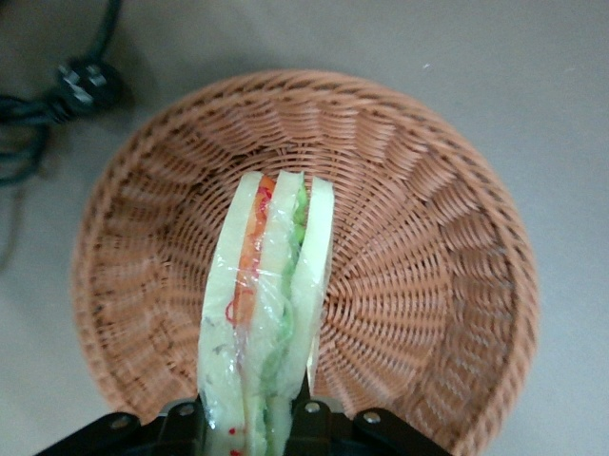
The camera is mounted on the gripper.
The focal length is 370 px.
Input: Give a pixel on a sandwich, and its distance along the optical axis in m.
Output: (270, 304), 0.121 meters
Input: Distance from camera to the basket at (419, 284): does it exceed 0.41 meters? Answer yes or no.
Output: no
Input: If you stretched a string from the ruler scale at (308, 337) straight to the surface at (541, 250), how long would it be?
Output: no ruler scale in view
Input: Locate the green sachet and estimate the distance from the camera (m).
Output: not in the image
